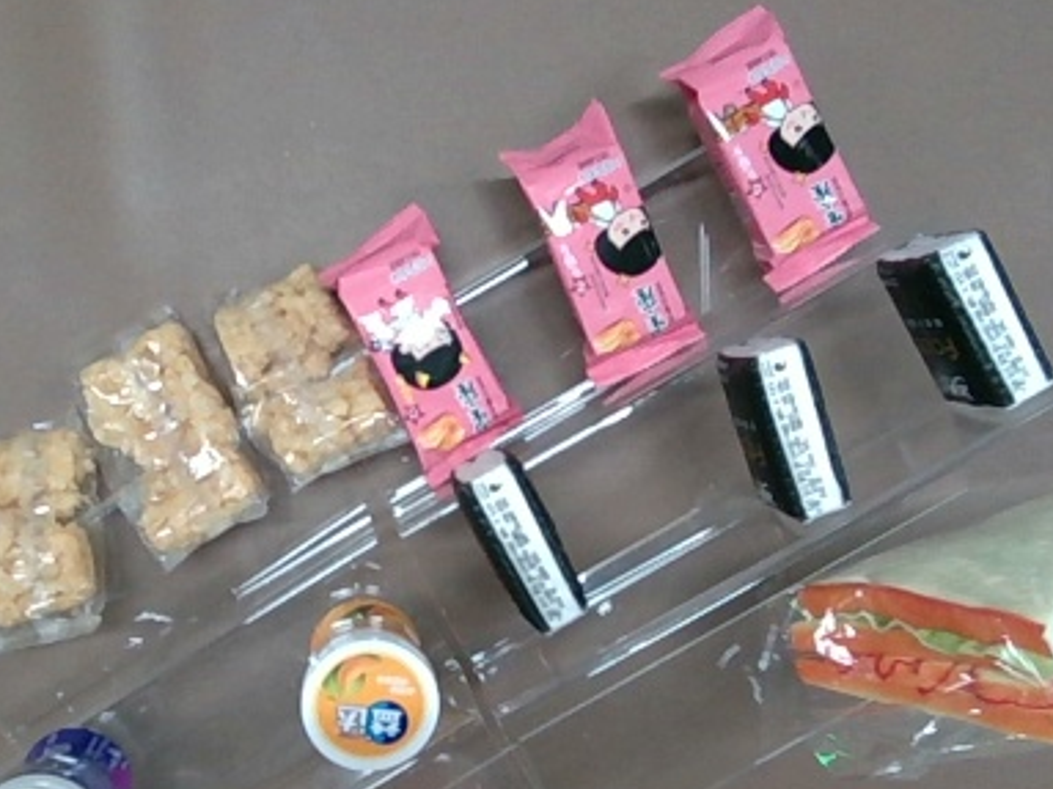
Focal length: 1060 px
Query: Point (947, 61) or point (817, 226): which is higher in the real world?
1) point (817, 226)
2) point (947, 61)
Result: 1
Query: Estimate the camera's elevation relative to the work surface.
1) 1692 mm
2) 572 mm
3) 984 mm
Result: 2
